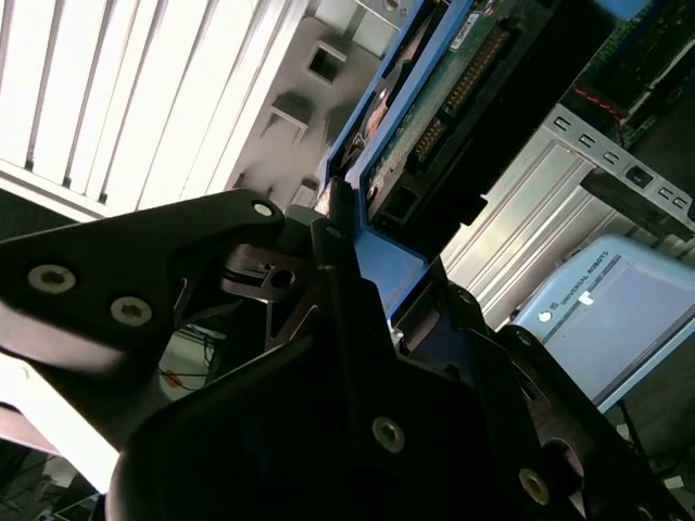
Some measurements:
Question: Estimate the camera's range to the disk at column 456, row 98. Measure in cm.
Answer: It's roughly 12.1cm from the lens.

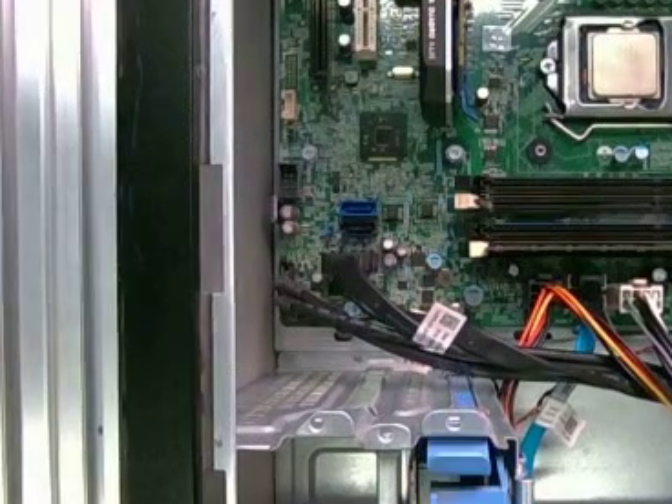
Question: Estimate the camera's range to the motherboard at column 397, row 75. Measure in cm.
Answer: It's roughly 32.8cm from the lens.

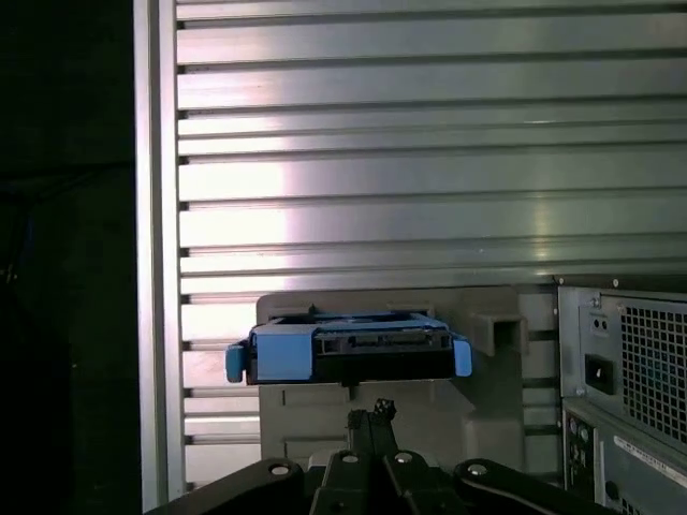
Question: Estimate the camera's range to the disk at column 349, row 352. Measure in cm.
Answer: It's roughly 20.4cm from the lens.

